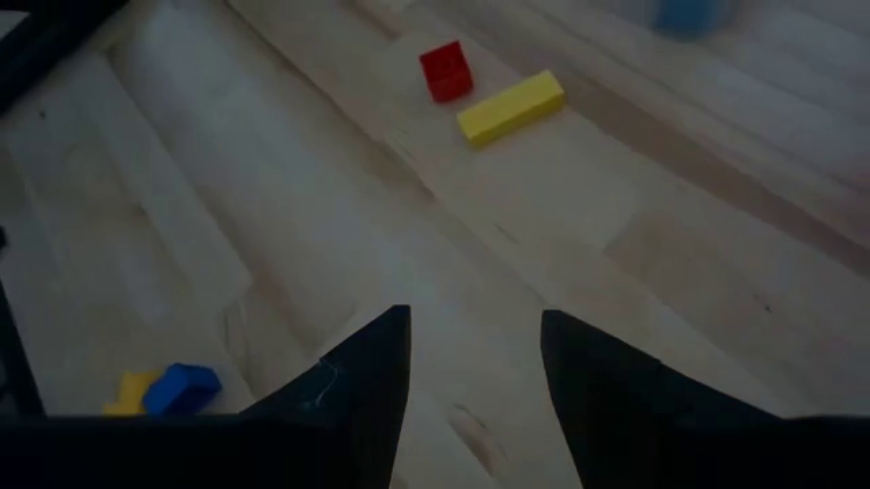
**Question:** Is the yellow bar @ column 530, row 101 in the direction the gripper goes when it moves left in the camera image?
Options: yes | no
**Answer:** no

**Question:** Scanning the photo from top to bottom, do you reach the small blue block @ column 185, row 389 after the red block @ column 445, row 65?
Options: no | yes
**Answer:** yes

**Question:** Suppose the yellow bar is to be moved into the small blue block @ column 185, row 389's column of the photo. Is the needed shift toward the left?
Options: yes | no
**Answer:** yes

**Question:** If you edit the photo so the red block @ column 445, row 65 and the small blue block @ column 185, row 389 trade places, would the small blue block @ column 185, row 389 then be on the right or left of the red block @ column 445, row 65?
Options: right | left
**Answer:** right

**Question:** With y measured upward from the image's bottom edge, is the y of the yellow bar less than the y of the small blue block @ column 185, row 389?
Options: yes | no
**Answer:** no

